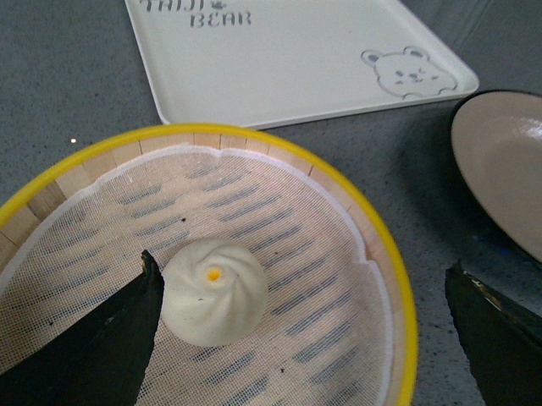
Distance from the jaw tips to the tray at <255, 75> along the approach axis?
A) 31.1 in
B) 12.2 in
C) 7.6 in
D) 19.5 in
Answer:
B
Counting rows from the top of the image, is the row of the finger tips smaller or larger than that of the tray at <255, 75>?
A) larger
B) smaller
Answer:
A
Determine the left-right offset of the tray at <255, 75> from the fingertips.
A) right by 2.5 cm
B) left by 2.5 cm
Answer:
B
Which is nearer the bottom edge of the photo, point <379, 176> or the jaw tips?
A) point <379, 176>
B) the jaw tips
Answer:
B
